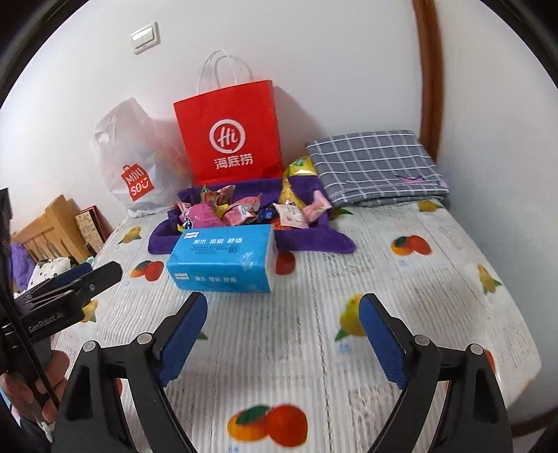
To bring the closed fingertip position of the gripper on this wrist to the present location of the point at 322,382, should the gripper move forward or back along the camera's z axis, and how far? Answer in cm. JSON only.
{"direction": "forward", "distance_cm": 6.1}

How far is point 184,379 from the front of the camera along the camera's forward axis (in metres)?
0.199

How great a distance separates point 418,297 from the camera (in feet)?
0.820

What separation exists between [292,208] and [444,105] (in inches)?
22.38

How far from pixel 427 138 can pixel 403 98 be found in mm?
149

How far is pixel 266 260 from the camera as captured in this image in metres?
0.278

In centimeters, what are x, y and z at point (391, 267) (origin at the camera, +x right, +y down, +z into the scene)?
(16.7, 4.7, 30.0)

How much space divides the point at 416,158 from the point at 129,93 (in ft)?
2.814

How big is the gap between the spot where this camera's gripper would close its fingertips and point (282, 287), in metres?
0.176

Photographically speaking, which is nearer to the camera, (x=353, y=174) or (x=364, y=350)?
(x=364, y=350)

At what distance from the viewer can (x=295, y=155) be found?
595 mm

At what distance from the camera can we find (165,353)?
63 mm

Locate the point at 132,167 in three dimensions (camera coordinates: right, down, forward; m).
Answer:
(-0.380, -0.176, 0.426)

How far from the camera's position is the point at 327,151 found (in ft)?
1.674

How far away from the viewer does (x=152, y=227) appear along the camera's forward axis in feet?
1.552

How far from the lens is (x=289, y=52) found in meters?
0.400

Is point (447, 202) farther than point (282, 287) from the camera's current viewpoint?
Yes

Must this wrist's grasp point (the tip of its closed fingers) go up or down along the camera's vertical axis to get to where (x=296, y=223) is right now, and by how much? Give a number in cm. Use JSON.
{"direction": "up", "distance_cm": 5.9}

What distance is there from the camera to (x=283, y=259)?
345 mm

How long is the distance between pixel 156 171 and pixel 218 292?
0.357 m

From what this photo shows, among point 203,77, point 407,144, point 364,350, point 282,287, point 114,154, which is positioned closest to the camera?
point 364,350

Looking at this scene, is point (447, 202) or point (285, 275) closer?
point (285, 275)

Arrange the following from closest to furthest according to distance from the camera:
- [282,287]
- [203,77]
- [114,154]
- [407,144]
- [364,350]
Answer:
[364,350] → [282,287] → [114,154] → [203,77] → [407,144]

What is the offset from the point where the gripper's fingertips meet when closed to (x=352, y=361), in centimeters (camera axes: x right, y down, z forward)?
(7.7, 10.3, 7.5)

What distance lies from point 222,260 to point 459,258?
0.388 m

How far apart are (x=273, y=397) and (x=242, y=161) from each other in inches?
18.58

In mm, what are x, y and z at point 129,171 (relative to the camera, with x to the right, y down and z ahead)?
(-399, -171, 435)
